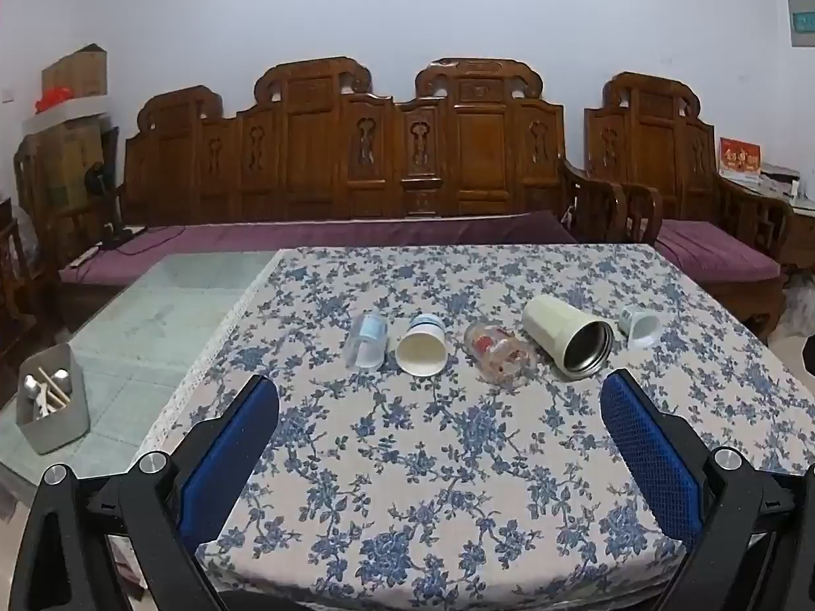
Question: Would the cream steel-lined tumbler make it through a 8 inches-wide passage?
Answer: yes

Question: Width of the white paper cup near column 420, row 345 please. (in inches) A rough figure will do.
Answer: 3 inches

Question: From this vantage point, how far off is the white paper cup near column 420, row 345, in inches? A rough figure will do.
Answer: 21 inches

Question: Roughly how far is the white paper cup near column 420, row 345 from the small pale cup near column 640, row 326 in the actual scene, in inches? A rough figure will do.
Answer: 14 inches

